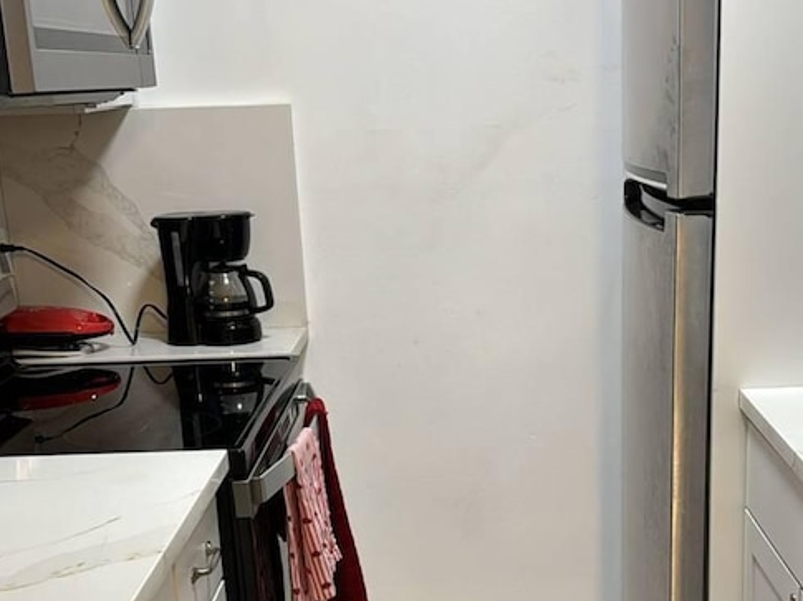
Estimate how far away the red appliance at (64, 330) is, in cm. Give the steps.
Opposite edges: (0, 327), (114, 327)
Actual size ≈ 22.0 cm
Apparent size = 114 - 0 = 114 px
Focal length ≈ 1440 px
Distance = focal length · actual size / apparent size = 1440 · 22.0 / 114 = 277.9 cm
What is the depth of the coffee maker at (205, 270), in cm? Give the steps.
Opposite edges: (215, 213), (215, 346)
Actual size ≈ 26.2 cm
Apparent size = 346 - 213 = 133 px
Distance = focal length · actual size / apparent size = 1440 · 26.2 / 133 = 283.7 cm
